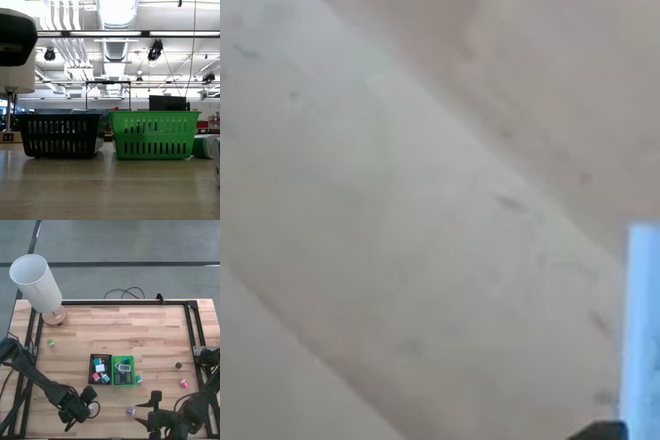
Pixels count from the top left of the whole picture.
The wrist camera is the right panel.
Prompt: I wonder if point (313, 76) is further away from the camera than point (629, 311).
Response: yes

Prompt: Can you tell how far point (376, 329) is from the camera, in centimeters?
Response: 15.9 centimetres

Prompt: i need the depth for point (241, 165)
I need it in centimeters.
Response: 16.9 centimetres

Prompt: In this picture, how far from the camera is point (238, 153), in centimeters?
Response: 16.9 centimetres

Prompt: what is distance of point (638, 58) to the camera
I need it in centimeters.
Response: 13.7 centimetres

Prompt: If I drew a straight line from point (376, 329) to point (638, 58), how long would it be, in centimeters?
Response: 6.0 centimetres

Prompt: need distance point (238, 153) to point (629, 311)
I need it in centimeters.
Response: 8.0 centimetres

